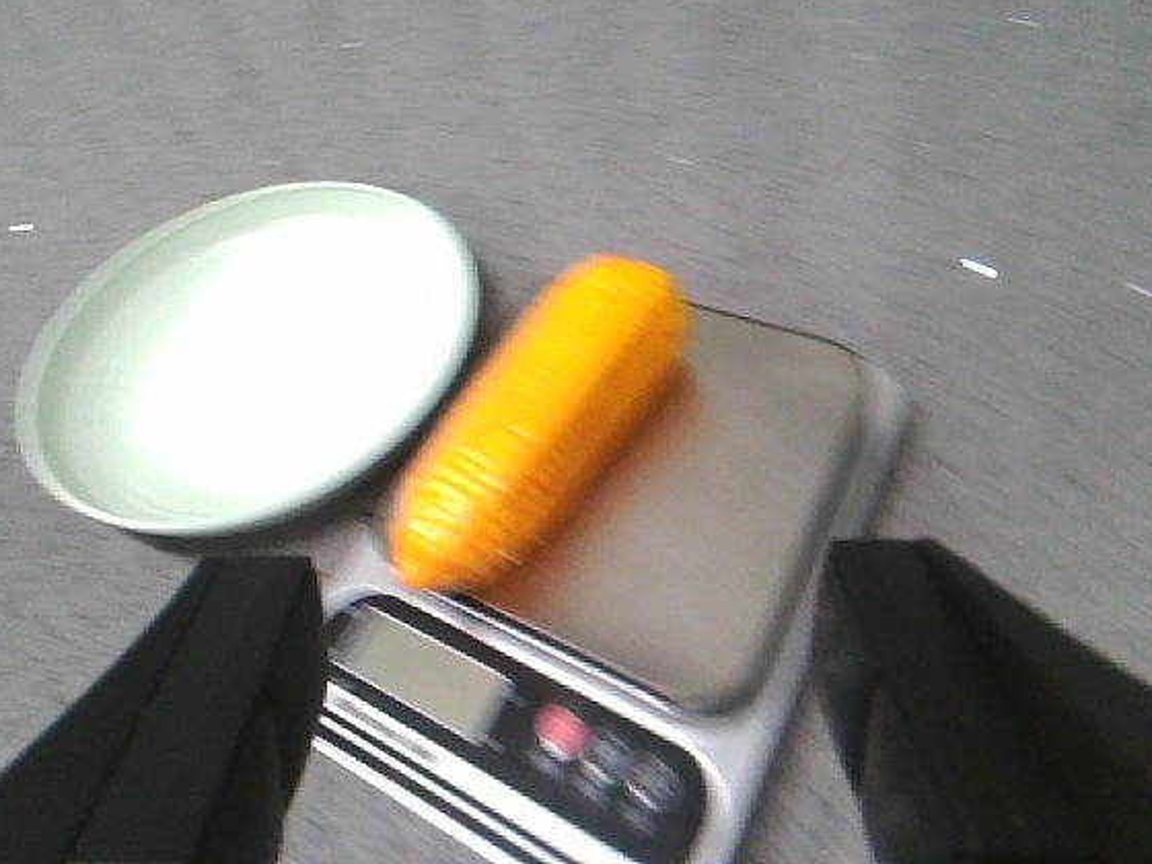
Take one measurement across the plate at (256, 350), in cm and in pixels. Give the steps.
Real span: about 19.5 cm
Opposite edges: (31, 468), (467, 250)
Apparent span = sqrt((467 - 31)^2 + (468 - 250)^2) = 487 px
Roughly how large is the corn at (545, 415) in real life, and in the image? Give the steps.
Real span: about 12.9 cm
Opposite edges: (413, 586), (659, 269)
Apparent span = sqrt((659 - 413)^2 + (586 - 269)^2) = 401 px
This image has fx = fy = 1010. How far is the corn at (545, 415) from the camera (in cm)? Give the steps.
Distance = focal length * real span / apparent span = 1010 * 12.9 / 401 = 32.5 cm
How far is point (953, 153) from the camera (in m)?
0.466
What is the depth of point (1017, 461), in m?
0.353
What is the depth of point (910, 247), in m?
0.431
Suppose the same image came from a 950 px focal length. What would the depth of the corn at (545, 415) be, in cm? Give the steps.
Distance = focal length * real span / apparent span = 950 * 12.9 / 401 = 30.6 cm
